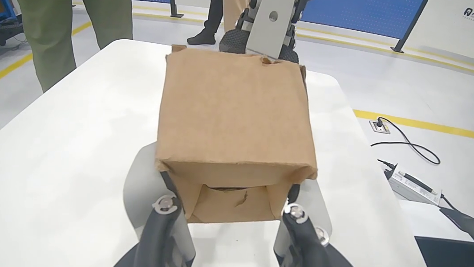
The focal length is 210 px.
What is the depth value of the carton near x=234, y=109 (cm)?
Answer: 10.1 centimeters
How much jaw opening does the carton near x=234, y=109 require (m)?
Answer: 0.073 meters
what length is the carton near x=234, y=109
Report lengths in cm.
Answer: 10.8 centimeters
